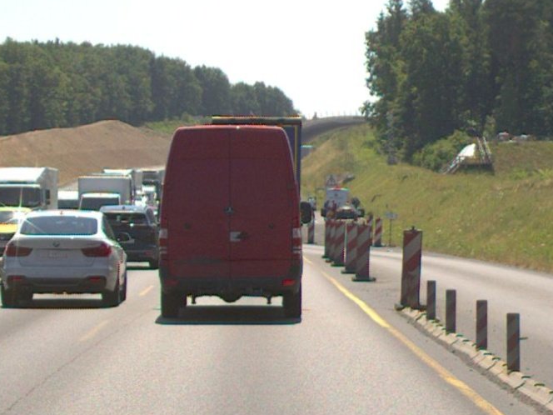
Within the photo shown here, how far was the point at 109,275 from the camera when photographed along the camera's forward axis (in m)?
42.5

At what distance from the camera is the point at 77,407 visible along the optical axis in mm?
21445

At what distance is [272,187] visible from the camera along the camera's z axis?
37.8 meters

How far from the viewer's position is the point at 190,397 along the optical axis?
22.5 metres

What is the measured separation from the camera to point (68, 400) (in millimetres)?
22325

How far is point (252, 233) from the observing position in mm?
37760

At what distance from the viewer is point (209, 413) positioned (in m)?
20.6
